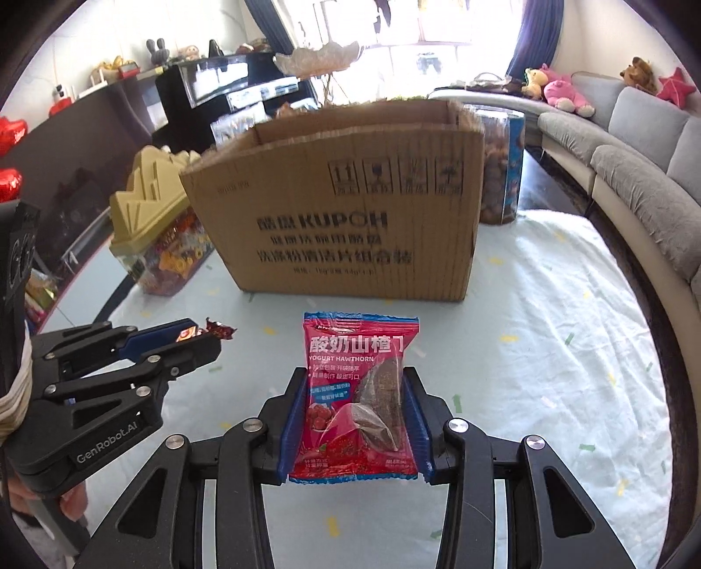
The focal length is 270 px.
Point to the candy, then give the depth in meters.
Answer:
[219, 328], 0.150 meters

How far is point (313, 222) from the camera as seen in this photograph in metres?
0.188

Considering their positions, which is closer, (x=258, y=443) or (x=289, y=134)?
(x=258, y=443)

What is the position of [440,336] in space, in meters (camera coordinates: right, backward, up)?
(0.069, -0.207, -0.028)

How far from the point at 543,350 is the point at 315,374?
18.1 cm

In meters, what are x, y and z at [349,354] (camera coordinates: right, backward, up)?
(-0.002, -0.114, -0.023)

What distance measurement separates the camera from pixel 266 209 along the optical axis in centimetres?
18.6

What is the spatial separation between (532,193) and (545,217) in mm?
106

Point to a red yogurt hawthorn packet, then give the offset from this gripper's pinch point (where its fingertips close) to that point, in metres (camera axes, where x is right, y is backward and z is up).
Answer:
(357, 385), offset (0.000, 0.023, 0.002)

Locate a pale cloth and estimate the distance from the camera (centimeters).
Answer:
(548,328), 18.7 centimeters

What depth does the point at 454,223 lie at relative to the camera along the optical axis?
6.42 inches

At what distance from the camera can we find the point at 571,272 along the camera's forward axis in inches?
8.74

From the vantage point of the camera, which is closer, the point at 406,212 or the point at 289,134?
the point at 406,212

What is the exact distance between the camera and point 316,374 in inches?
4.32

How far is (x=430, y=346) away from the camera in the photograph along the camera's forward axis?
0.202 m

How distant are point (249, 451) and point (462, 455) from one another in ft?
0.195

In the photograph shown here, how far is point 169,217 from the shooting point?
0.273 meters

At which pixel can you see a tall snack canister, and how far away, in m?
(500, 166), 0.240 m

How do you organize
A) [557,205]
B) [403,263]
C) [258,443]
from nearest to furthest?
1. [258,443]
2. [403,263]
3. [557,205]

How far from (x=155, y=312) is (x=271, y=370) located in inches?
8.65

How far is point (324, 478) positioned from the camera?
0.091m
